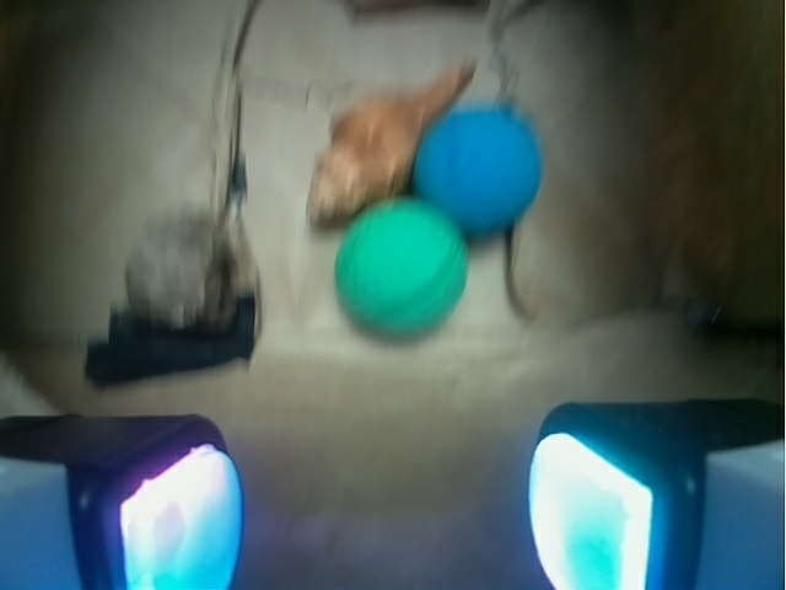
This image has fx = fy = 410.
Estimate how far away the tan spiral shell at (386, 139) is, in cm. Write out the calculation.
True span ~ 2.6 cm
Endpoints: (341, 113), (414, 156)
Span in the image = sqrt((414 - 341)**2 + (156 - 113)**2) = 85 px
Depth = focal length * true span / span in the image = 410 * 2.6 / 85 = 12.5 cm
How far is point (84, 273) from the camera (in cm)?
12.9
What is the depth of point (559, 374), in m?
0.136
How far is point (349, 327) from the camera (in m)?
0.137
